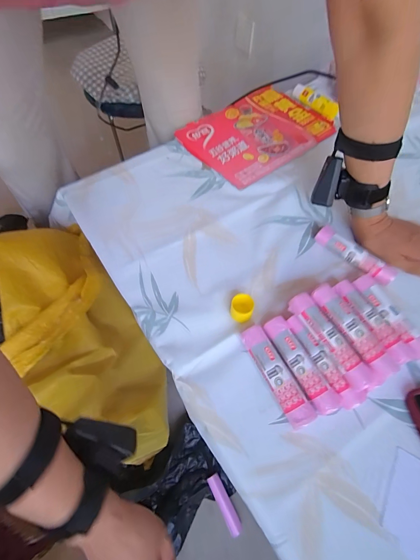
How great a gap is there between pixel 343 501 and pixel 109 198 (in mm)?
521

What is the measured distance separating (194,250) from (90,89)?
55.8cm

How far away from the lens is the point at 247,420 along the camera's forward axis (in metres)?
0.32

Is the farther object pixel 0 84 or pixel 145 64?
pixel 145 64

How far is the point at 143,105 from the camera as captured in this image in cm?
59.3

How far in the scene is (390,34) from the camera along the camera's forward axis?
26.6 cm

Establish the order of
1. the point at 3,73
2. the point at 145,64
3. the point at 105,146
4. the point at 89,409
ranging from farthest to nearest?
the point at 105,146 > the point at 145,64 > the point at 3,73 > the point at 89,409

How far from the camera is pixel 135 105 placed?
664 millimetres

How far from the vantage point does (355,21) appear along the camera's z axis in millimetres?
275

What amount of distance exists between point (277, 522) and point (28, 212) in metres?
0.76

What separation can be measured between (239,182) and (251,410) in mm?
367

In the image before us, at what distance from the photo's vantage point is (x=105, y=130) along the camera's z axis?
52.54 inches

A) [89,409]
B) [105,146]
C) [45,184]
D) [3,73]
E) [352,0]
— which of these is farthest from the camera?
[105,146]

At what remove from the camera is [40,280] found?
433 millimetres

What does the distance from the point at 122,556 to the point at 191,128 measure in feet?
2.09

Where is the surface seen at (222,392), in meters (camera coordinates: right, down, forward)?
(0.014, 0.132, 0.333)

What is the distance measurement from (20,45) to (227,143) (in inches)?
14.33

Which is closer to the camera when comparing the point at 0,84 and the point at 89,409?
the point at 89,409

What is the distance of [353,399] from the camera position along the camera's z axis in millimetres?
313

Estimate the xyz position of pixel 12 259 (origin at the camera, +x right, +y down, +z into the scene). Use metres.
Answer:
(-0.291, -0.030, 0.419)

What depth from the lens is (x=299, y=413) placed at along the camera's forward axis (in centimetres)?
30.5

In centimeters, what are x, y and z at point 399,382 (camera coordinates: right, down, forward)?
(22.9, 12.4, 34.4)

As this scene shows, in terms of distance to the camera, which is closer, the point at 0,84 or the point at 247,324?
the point at 247,324
